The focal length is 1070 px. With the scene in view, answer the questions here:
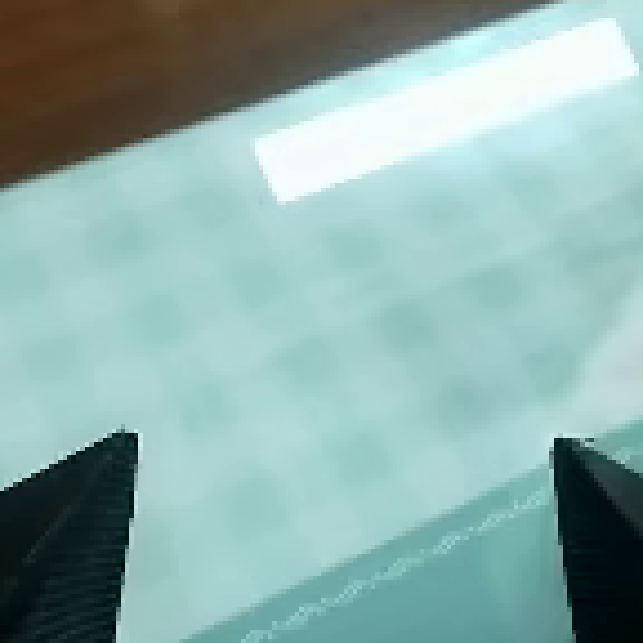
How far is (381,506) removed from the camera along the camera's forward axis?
67.9 cm

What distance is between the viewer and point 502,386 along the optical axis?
72.7cm

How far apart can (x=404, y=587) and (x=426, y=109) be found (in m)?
0.387

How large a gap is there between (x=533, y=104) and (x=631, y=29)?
13.0cm

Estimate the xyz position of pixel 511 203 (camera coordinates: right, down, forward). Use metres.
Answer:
(0.144, -0.090, 0.809)

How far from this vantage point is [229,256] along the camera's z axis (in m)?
0.773

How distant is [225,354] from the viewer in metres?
0.730

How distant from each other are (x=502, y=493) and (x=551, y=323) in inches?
5.35

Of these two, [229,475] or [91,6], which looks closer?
[229,475]

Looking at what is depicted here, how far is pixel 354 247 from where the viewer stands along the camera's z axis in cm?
78.2

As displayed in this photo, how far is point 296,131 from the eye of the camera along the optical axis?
0.834 metres

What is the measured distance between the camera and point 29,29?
0.878m

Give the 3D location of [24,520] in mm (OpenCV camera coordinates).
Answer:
(-27, 18, 100)

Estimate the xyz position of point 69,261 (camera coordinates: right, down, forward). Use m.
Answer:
(-0.178, -0.043, 0.766)

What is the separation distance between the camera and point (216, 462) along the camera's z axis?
69.0cm

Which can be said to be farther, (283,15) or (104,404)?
(283,15)

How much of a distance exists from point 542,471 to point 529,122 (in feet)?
0.981

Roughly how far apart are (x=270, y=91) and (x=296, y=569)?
1.275 feet

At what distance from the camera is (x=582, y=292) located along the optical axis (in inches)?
30.26

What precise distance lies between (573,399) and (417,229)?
171mm
